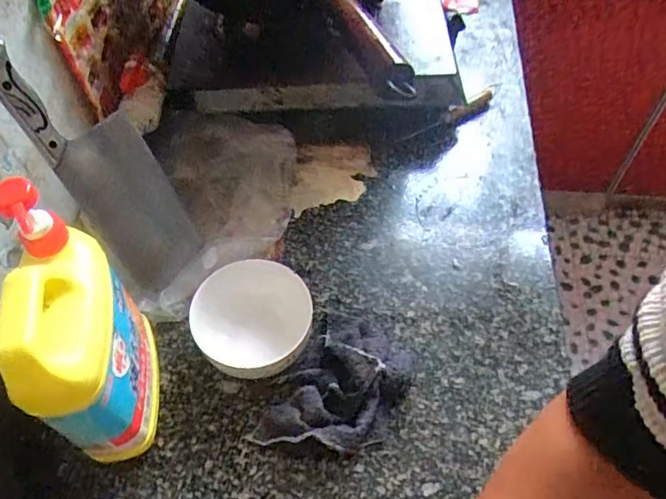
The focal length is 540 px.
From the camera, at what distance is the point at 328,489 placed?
1.589 feet

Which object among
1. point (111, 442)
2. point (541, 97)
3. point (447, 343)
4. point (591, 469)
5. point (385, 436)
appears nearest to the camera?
point (591, 469)

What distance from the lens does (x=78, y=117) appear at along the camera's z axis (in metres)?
0.578

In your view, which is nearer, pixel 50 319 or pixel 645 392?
pixel 645 392

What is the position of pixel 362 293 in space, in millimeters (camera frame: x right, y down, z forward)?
(32, 49, 604)

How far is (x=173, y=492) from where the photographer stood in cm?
48.2

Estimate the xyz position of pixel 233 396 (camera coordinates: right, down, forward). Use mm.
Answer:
(-99, 147, 537)

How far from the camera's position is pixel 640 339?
0.877 ft

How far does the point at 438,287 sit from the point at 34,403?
16.14 inches

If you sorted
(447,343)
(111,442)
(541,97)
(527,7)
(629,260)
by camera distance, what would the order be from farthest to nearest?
(629,260) > (541,97) > (527,7) > (447,343) > (111,442)

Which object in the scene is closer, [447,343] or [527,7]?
[447,343]

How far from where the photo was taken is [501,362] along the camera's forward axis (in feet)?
1.819

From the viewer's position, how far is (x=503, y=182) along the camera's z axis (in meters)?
0.687

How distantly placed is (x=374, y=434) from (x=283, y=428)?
0.085 metres

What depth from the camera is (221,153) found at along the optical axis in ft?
2.332

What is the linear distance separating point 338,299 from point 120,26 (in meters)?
0.434

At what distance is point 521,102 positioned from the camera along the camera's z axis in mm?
788

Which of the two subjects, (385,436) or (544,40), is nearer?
(385,436)

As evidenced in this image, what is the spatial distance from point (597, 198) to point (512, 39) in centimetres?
93.6

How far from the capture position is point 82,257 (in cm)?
41.5

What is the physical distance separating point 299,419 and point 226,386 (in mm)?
91

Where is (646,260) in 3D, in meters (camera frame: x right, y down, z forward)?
(0.862, 0.031, 1.575)

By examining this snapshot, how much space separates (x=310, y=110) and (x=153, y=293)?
1.078 feet
